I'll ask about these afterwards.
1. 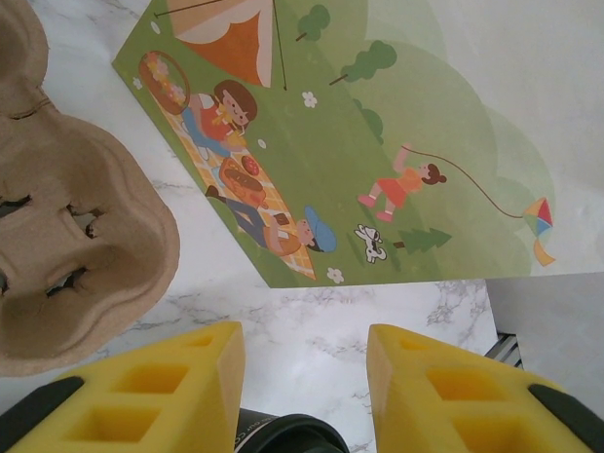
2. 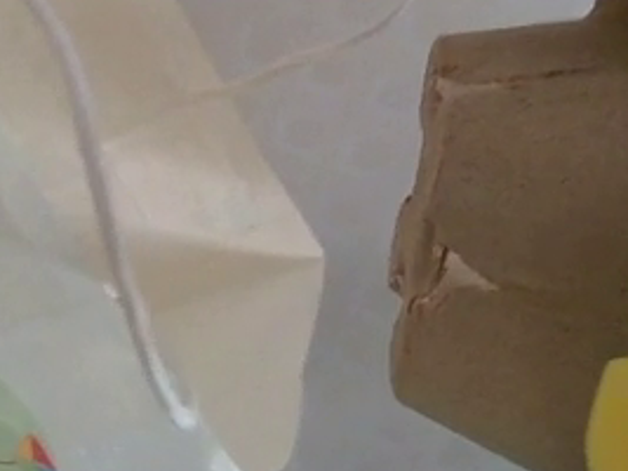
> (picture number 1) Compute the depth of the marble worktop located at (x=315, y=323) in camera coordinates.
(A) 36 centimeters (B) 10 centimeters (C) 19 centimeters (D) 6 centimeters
(A)
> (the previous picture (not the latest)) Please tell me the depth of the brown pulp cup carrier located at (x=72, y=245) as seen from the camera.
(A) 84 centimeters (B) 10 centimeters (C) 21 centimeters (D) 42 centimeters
(C)
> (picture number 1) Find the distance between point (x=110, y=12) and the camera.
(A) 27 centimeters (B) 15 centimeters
(A)
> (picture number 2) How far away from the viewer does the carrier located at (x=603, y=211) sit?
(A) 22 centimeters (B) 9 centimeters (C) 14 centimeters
(C)
